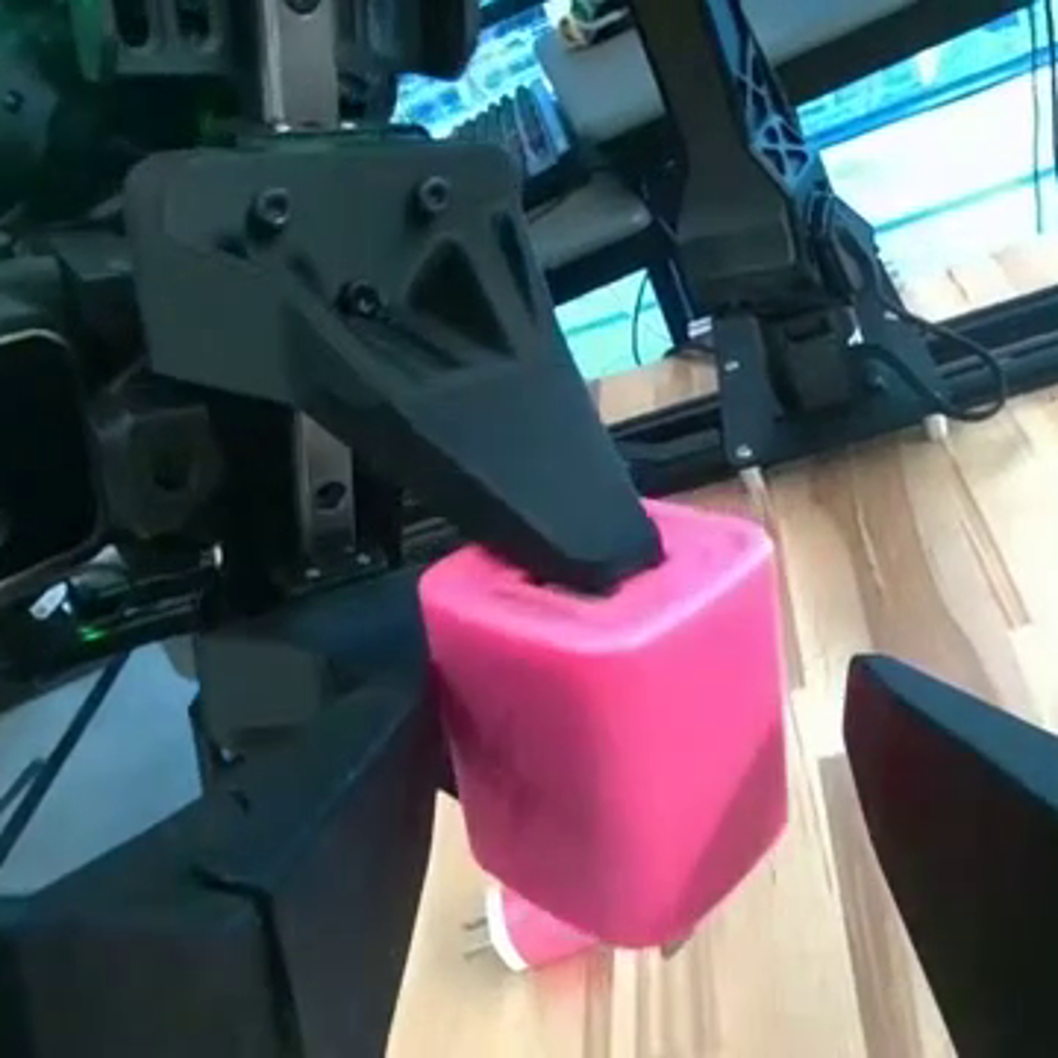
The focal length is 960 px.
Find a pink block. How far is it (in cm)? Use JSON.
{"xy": [606, 692], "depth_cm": 9.1}
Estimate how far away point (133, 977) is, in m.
0.043
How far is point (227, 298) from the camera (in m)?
0.124
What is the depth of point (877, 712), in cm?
9.6
